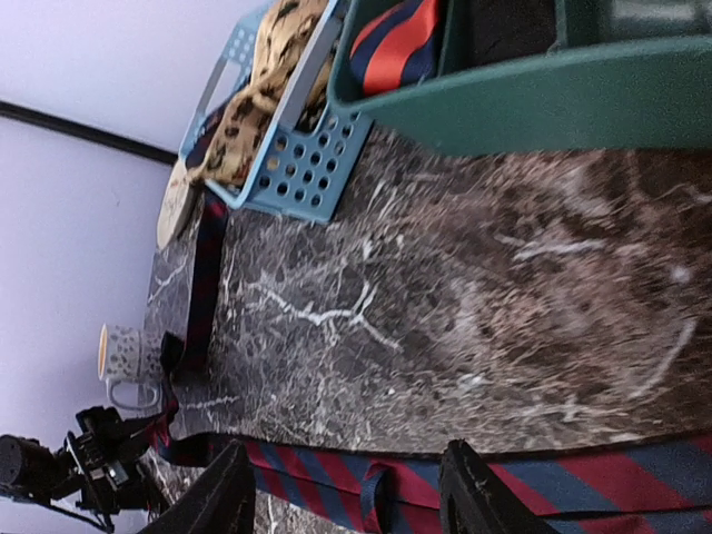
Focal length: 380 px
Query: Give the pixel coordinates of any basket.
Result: (299,167)
